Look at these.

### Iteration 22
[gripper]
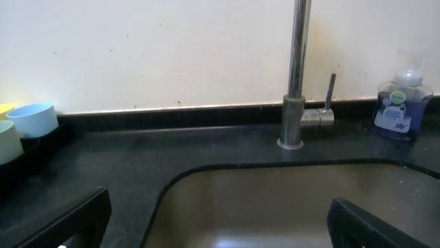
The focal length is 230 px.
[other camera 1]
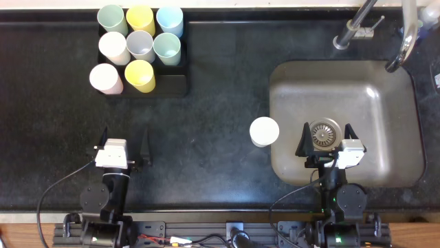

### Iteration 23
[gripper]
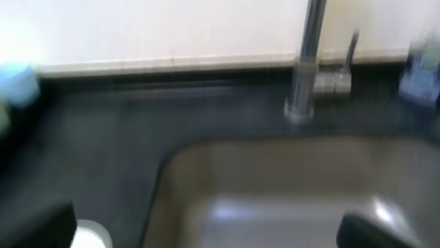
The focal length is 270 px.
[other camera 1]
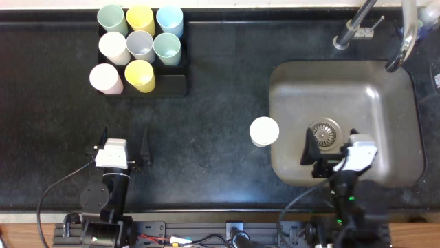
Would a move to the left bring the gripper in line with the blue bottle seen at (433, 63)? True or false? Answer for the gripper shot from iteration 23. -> false
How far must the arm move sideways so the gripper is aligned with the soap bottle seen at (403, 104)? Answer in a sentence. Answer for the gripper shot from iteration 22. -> With respect to the gripper tips, the lateral displacement of the soap bottle seen at (403, 104) is 10.8 inches to the right.
